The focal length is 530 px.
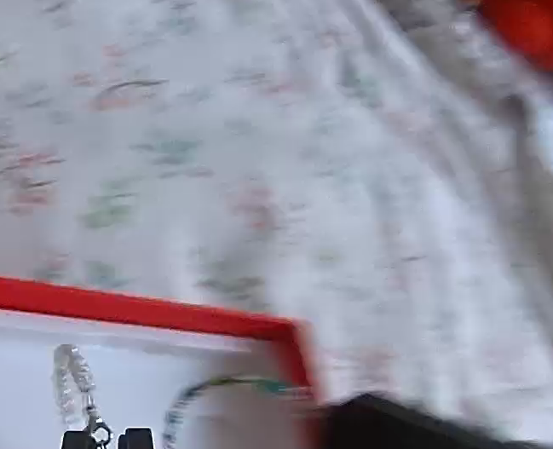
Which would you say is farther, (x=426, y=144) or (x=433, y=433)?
(x=426, y=144)

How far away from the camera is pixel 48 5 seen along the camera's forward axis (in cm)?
33.0

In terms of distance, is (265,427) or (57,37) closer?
(265,427)

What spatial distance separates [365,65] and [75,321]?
1.255 feet

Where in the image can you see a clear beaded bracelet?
(71, 386)

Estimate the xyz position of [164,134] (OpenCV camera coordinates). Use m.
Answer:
(-0.063, -0.052, 0.348)

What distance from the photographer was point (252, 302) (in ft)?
1.059

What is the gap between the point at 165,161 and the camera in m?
0.337

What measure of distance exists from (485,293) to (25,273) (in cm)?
35.7

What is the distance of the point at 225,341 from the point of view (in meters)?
0.240

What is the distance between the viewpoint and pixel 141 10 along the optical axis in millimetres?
379

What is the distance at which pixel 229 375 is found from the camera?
0.774 ft

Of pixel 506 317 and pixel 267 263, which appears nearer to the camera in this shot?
pixel 267 263

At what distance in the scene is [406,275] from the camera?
1.386ft

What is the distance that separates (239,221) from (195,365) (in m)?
0.130

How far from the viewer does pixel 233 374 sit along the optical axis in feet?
0.777

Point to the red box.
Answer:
(31, 296)

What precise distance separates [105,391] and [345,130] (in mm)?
318

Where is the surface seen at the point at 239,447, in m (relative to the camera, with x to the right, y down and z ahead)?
(-0.012, 0.083, 0.224)
